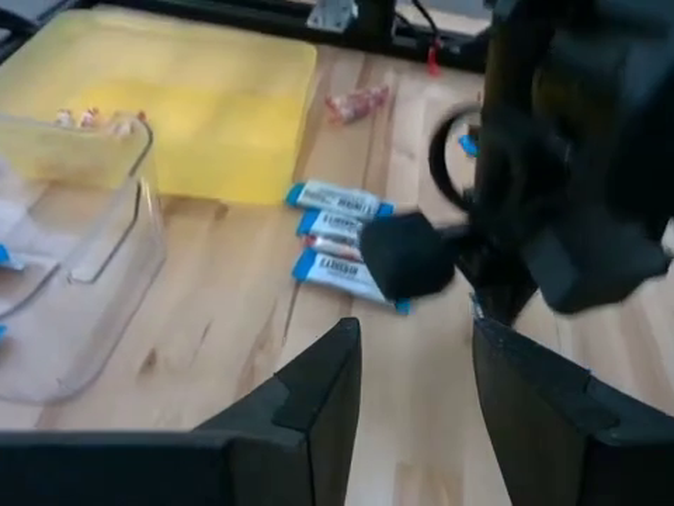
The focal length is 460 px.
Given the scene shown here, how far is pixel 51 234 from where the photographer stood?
14.94 inches

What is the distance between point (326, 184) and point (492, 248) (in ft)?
0.68

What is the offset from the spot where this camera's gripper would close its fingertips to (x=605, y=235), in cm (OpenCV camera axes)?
(10.3, -2.8, 8.9)

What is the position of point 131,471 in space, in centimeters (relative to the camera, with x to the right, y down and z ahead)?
(-1.6, 1.7, 3.7)

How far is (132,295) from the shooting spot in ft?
1.14

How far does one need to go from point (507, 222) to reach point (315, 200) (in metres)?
0.21

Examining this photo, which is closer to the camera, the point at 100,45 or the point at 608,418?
the point at 608,418

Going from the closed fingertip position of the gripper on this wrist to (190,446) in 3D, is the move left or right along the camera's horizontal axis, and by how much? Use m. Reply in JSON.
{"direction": "left", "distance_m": 0.031}

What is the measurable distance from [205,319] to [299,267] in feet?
0.26

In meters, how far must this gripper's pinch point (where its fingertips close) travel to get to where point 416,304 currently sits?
0.26

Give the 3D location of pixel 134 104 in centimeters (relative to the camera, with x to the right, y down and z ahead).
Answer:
(-21.1, -15.5, 49.5)

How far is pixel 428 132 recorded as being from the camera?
50.8cm

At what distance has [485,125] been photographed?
0.23m

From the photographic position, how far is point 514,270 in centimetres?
26.1

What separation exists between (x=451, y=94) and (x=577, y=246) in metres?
0.41

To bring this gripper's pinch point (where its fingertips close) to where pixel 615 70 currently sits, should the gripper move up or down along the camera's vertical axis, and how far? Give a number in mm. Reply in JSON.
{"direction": "up", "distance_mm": 76}

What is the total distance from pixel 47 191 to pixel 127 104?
0.450ft

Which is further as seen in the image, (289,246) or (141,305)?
(289,246)

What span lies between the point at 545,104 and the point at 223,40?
0.42 m

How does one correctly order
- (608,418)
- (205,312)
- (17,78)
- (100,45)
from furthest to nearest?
(100,45) → (17,78) → (205,312) → (608,418)

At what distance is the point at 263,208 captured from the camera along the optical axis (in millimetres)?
413

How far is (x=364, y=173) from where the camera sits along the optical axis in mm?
455

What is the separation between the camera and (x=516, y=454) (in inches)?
3.08

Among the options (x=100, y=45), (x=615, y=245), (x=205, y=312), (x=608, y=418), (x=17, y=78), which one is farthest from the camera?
(x=100, y=45)

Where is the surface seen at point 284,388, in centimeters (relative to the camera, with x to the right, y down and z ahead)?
(-0.8, 2.1, 7.1)

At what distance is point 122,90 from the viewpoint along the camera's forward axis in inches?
20.00

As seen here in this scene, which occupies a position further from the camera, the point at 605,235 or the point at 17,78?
the point at 17,78
